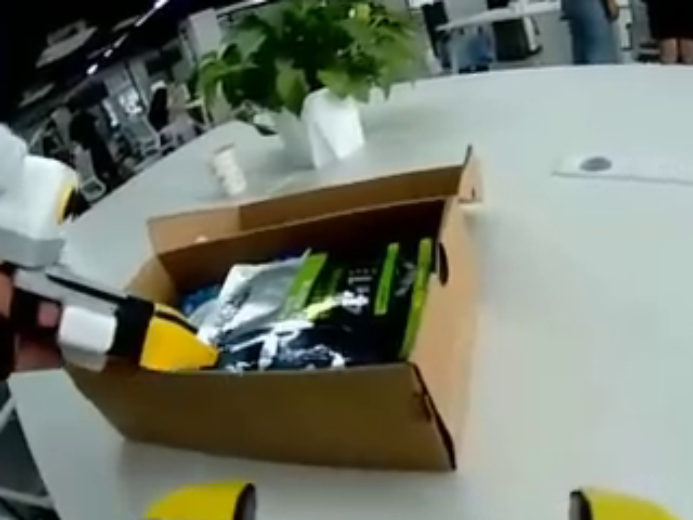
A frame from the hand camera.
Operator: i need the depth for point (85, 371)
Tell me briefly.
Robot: About 29.1 cm.
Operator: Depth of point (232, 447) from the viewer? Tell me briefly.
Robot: Its depth is about 28.2 cm.
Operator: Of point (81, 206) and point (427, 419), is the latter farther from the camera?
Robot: No.
